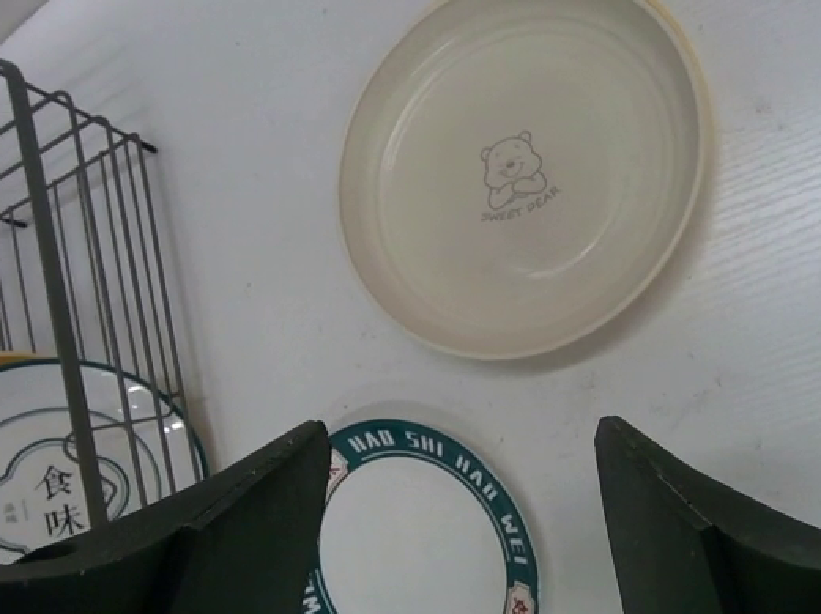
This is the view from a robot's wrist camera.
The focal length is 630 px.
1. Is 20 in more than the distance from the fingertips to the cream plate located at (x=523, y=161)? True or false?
true
